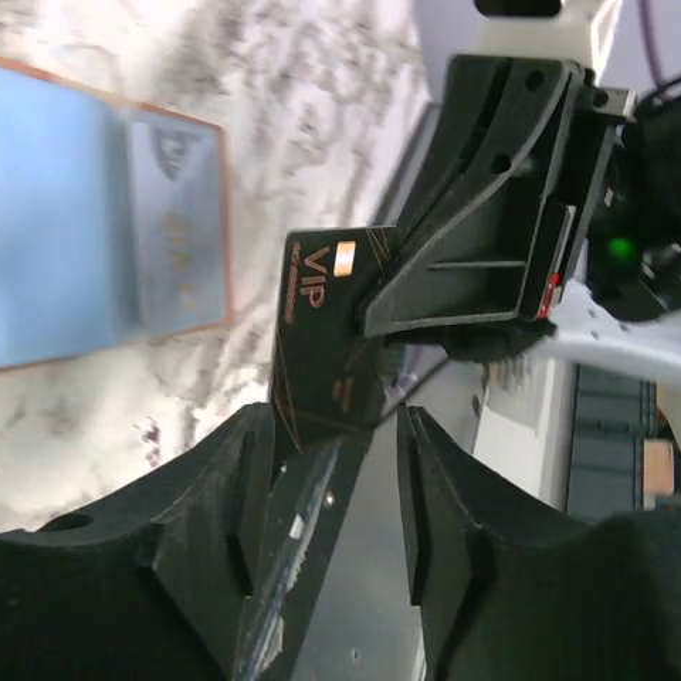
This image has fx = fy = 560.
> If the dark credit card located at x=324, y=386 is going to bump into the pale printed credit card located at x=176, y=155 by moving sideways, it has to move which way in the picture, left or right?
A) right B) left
B
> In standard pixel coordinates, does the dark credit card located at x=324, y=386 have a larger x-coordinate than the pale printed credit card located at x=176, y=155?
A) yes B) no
A
